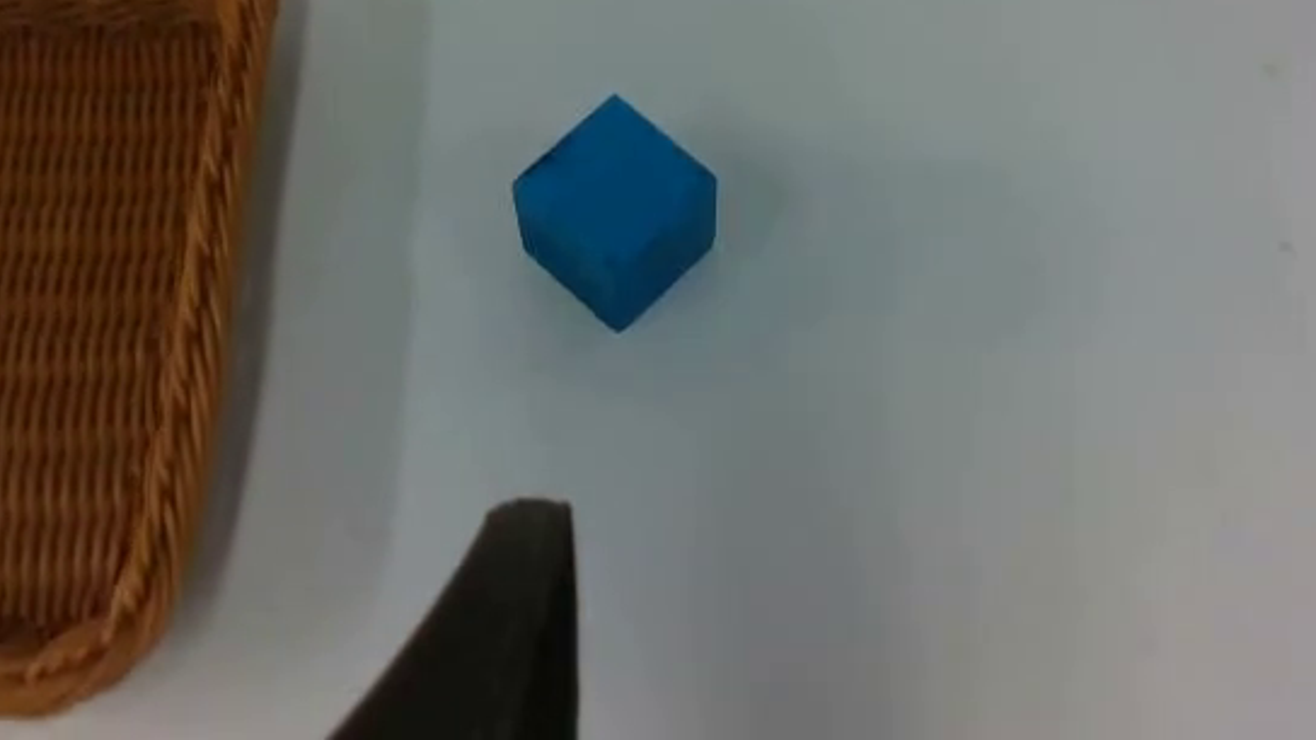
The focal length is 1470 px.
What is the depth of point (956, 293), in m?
0.517
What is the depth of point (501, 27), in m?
0.578
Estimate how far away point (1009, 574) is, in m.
0.470
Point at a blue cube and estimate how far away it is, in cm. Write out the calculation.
Location: (615, 209)
Edge pixels: (552, 275), (682, 145)
Apparent size = √((682 − 552)² + (275 − 145)²) = 184 px
Real size ≈ 6.6 cm
Distance = focal length × real size / apparent size = 1470 × 6.6 / 184 = 52.7 cm
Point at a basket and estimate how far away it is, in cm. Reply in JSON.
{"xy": [201, 187], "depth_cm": 47.6}
